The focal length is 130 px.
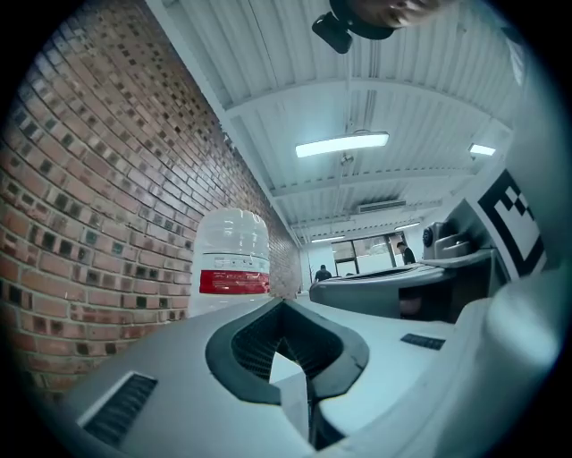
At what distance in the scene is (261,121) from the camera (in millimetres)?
1496

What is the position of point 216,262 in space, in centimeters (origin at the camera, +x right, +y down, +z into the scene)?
(-16.8, 9.0, 29.9)

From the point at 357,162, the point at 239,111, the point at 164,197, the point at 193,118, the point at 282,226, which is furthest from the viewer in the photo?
the point at 282,226

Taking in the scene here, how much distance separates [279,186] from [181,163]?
219.1 centimetres

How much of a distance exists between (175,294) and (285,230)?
3.00 metres

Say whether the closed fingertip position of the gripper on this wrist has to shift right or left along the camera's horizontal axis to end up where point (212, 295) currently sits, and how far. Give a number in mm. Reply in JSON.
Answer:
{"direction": "left", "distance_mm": 177}

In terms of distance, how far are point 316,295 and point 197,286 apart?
30.9 centimetres

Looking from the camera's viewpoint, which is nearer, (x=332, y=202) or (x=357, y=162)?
(x=357, y=162)

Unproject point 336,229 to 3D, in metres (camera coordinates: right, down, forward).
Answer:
(1.800, 0.145, 4.659)

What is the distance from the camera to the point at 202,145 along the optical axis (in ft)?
2.68

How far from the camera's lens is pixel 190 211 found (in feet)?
2.28

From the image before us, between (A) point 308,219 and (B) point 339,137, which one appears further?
(A) point 308,219

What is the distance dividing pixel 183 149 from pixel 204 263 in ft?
2.58

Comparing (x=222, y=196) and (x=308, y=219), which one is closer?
(x=222, y=196)

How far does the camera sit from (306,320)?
0.243 feet

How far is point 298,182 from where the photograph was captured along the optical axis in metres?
2.66

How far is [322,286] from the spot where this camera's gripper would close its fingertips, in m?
0.02

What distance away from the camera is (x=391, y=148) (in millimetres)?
1834

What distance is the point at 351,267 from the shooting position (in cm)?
452.5

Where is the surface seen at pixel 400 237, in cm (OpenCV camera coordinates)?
(476.6, 50.5, 461.2)

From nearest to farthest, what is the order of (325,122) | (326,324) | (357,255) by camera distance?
(326,324) → (325,122) → (357,255)

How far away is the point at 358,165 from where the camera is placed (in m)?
2.25

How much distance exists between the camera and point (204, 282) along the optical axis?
277mm

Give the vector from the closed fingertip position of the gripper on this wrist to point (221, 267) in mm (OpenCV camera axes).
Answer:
(-163, 48, 185)

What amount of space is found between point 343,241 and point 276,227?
333.5 cm

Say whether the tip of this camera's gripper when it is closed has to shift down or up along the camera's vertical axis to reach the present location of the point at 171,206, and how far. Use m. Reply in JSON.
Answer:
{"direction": "up", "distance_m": 0.152}

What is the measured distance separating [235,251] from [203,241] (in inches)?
3.87
